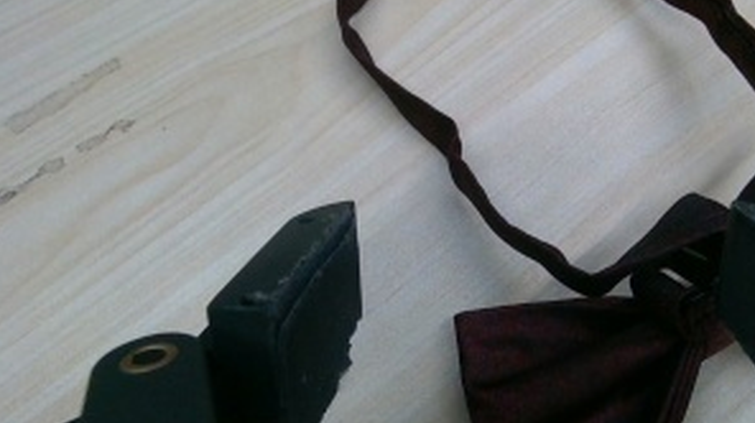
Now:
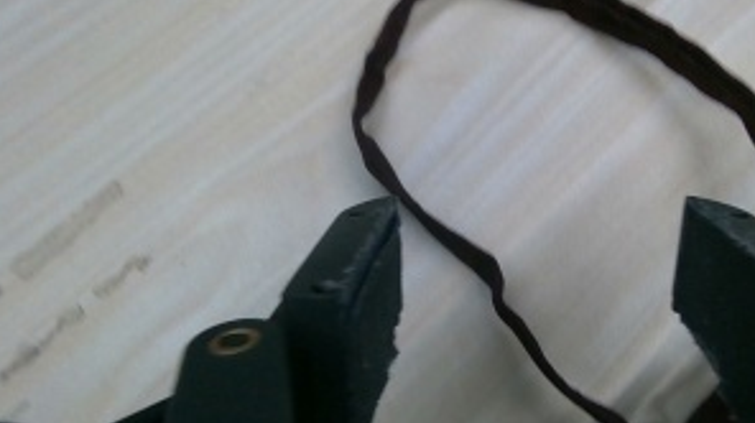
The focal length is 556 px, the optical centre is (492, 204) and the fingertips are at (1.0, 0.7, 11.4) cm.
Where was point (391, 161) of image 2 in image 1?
[372, 52]
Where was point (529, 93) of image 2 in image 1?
[508, 5]
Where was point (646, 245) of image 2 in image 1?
[609, 136]
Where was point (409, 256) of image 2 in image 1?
[376, 134]
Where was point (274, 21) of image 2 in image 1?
out of view
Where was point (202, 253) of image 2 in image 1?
[184, 120]
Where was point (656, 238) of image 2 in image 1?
[619, 130]
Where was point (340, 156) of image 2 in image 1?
[324, 48]
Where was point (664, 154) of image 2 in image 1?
[632, 60]
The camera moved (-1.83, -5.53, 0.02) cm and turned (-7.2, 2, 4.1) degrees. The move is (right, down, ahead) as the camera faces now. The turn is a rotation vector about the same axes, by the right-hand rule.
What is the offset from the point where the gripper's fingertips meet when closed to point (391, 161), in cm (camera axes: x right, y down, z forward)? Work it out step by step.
Match in image 1: (372, 52)
Lens distortion: small
Corrected for the turn = (372, 52) rotated by (7.2, -2, -4.1) degrees = (332, -17)
Parallax in y = -17 - 161 = -178 px
Pixels from centre = -17 - 204 = -221 px
Depth = (focal length · move down - pixels from centre · move ahead) / parallax = (556 · (-5.53) - (-221) · 0.02) / (-178) = (-3074.68 - (-4.42)) / (-178) = -3070.26 / (-178) = 17.2 cm
Right of the camera = (x - centre x) · depth / focal length = (391 - 492) · 17.2 / 556 = -3.1 cm
Down from the camera = (y - centre y) · depth / focal length = (161 - 204) · 17.2 / 556 = -1.3 cm
From the fingertips = (right, down, depth) - fingertips = (-3.1, -1.3, 17.2) - (1.0, 0.7, 11.4) = (-4.1, -2.0, 5.8) cm
Between the fingers? no
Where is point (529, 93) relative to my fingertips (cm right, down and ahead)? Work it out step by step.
Match in image 1: (508, 5)
Lens distortion: small
Corrected for the turn = (508, 5) rotated by (7.2, -2, -4.1) degrees = (471, -78)
Parallax in y = -78 - 93 = -171 px
Pixels from centre = -78 - 204 = -282 px
Depth = (focal length · move down - pixels from centre · move ahead) / parallax = (556 · (-5.53) - (-282) · 0.02) / (-171) = (-3074.68 - (-5.64)) / (-171) = -3069.04 / (-171) = 17.9 cm
Right of the camera = (x - centre x) · depth / focal length = (529 - 492) · 17.9 / 556 = 1.2 cm
Down from the camera = (y - centre y) · depth / focal length = (93 - 204) · 17.9 / 556 = -3.6 cm
From the fingertips = (right, down, depth) - fingertips = (1.2, -3.6, 17.9) - (1.0, 0.7, 11.4) = (0.2, -4.3, 6.5) cm
Between the fingers? no
